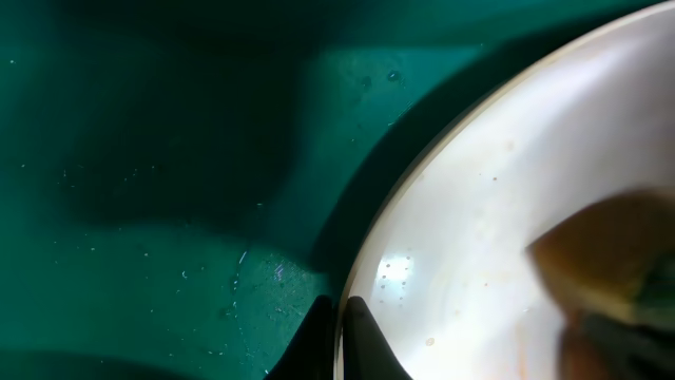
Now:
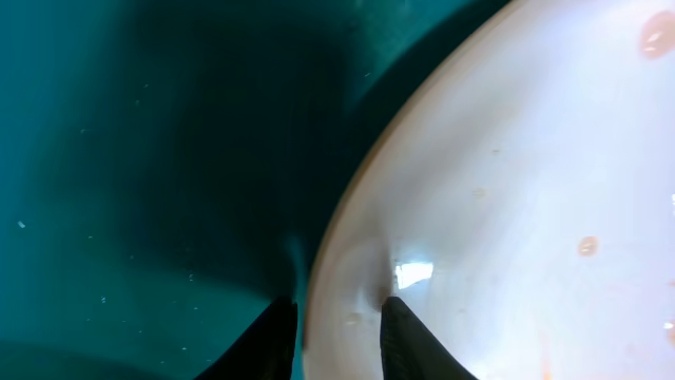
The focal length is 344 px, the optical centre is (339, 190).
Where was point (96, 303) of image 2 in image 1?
[143, 314]
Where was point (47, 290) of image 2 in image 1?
[98, 304]
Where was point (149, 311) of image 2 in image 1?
[191, 321]
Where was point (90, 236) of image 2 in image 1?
[143, 254]
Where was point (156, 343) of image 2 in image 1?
[195, 350]
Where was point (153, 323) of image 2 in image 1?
[194, 332]
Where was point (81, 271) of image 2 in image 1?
[132, 286]
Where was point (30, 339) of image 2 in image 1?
[76, 349]
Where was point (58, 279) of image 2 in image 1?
[109, 293]
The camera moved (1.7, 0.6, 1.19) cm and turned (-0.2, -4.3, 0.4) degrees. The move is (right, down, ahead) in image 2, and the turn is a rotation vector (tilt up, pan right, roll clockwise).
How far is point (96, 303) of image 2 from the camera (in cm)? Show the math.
Same point in image 1: (143, 314)
Lens distortion: small
Without the rotation = (143, 314) rotated by (0.2, 4.3, -0.4) degrees = (177, 309)
Disparity in x = 177 − 96 = 81 px
Pixels from centre = 177 − 339 = -162 px
Depth = (focal length × move right − pixels from centre × move ahead) / disparity = (344 × 1.7 − (-162) × 1.19) / 81 = (584.8 − (-192.78)) / 81 = 777.58 / 81 = 9.6 cm
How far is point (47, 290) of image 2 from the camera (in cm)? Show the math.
Same point in image 1: (98, 304)
Lens distortion: small
Without the rotation = (98, 304) rotated by (0.2, 4.3, -0.4) degrees = (136, 299)
Disparity in x = 136 − 47 = 89 px
Pixels from centre = 136 − 339 = -203 px
Depth = (focal length × move right − pixels from centre × move ahead) / disparity = (344 × 1.7 − (-203) × 1.19) / 89 = (584.8 − (-241.57)) / 89 = 826.37 / 89 = 9.3 cm
